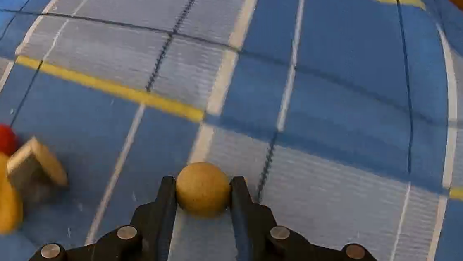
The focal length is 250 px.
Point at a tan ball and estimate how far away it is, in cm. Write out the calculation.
Location: (202, 184)
Edge pixels: (176, 189), (230, 189)
Span in the image = 230 - 176 = 54 px
Physical span ≈ 2.4 cm
Depth = focal length × physical span / span in the image = 250 × 2.4 / 54 = 11.1 cm
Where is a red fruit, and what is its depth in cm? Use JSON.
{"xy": [0, 138], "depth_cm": 12.5}
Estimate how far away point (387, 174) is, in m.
0.120
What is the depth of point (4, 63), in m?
0.169
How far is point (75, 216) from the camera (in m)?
0.124
